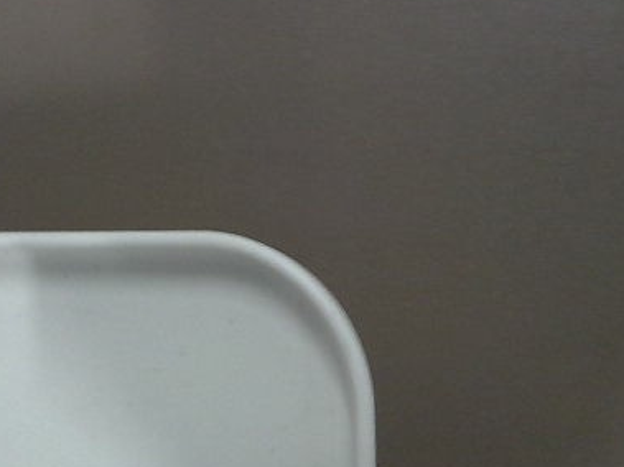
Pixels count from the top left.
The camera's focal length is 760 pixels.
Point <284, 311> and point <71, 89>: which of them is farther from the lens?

point <71, 89>

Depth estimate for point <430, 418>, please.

0.241 m

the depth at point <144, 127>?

0.251 m

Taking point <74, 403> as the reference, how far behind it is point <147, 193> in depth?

0.095 m

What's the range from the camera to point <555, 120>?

0.227 m

